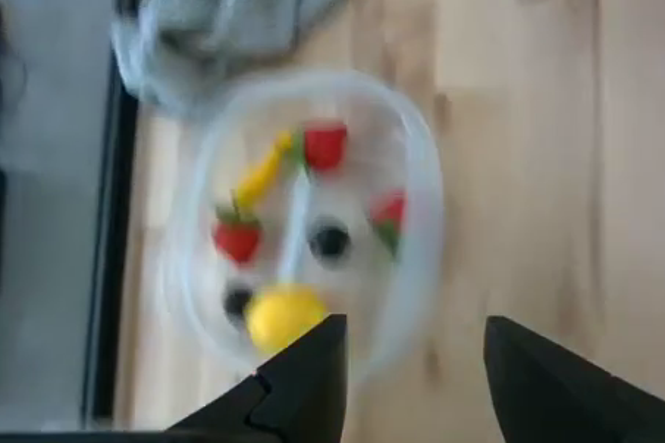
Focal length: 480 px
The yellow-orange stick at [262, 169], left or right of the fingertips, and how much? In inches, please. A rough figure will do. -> Probably 3 in left.
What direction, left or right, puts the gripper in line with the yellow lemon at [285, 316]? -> For the yellow lemon at [285, 316], it's left.
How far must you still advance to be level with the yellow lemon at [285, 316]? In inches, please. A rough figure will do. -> Approx. 6 in.
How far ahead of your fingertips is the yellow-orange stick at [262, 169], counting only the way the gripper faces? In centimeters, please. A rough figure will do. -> The yellow-orange stick at [262, 169] is 23 cm ahead.
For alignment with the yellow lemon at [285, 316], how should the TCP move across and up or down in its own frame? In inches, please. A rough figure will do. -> Go 3 in left and 3 in down.
